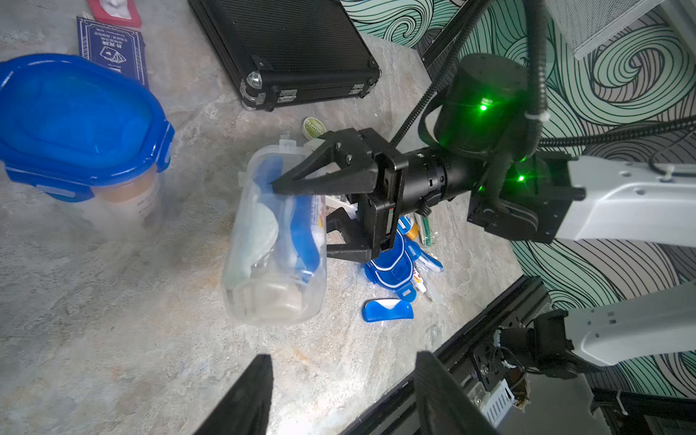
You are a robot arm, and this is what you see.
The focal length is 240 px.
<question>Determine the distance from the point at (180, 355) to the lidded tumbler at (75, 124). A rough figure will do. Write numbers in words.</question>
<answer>twenty-one centimetres</answer>
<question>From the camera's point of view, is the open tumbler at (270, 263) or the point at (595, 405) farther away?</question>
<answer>the point at (595, 405)</answer>
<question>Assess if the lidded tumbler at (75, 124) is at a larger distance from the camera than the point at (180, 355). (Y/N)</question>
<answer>N</answer>
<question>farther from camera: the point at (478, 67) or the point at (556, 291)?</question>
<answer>the point at (556, 291)</answer>
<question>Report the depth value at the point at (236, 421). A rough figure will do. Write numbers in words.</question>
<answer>six centimetres</answer>
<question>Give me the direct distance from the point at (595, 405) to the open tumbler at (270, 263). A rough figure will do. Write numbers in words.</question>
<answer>eighty-nine centimetres</answer>
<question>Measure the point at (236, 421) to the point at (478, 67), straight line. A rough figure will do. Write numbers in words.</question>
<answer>twenty-three centimetres</answer>
